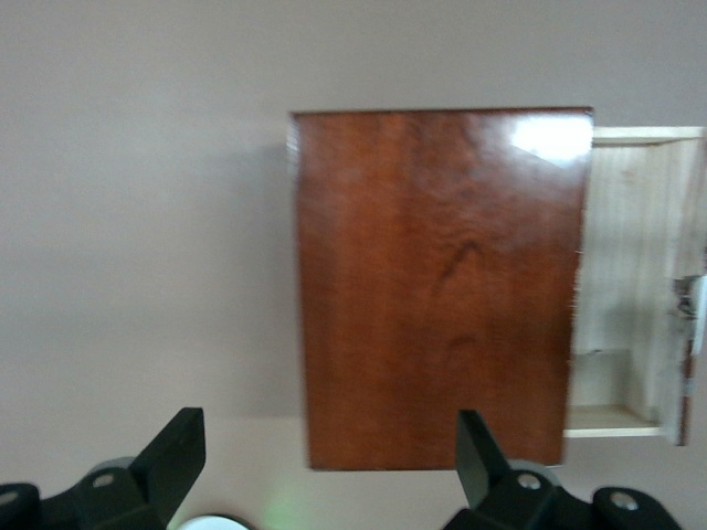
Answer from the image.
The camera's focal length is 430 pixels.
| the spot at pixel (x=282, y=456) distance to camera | 66.4 centimetres |
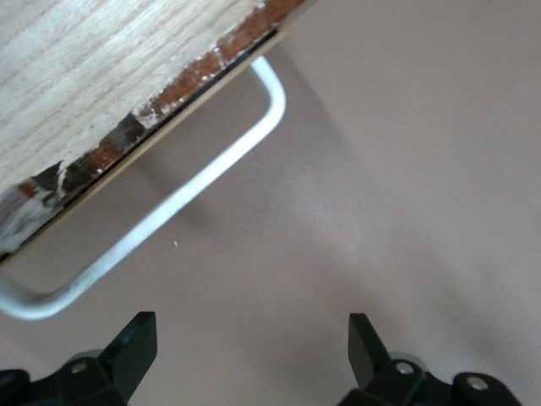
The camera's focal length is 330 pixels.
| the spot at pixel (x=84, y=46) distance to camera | 15.5 centimetres |
